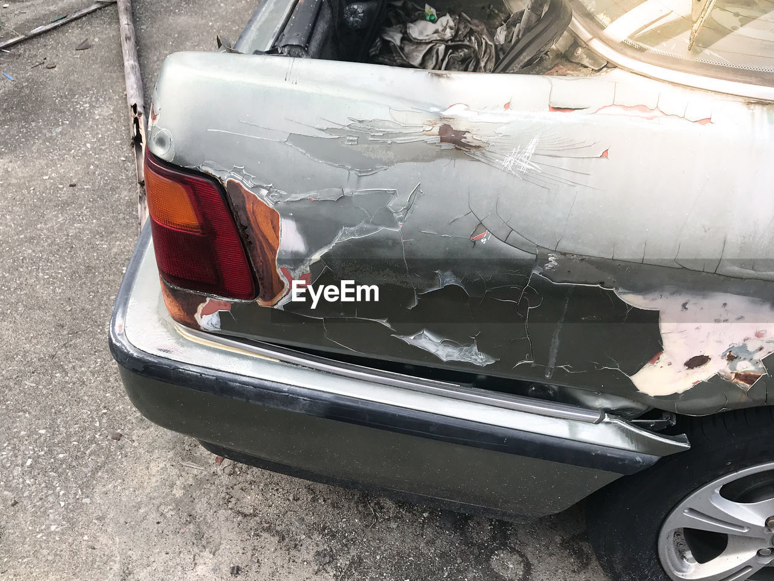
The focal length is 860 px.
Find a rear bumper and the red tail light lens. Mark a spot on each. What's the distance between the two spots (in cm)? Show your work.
Rear bumper: pixel (364, 418), depth ≈ 134.8 cm
Red tail light lens: pixel (194, 233), depth ≈ 126.2 cm
Offset across the image ≈ 37.8 cm
Depth offset = 134.8 − 126.2 = 8.6 cm
Total distance = √(offset across the image² + depth offset²) = √(37.8² + 8.6²) = 38.8 cm
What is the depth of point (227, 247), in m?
1.257
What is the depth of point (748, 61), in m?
1.264
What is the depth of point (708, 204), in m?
1.174
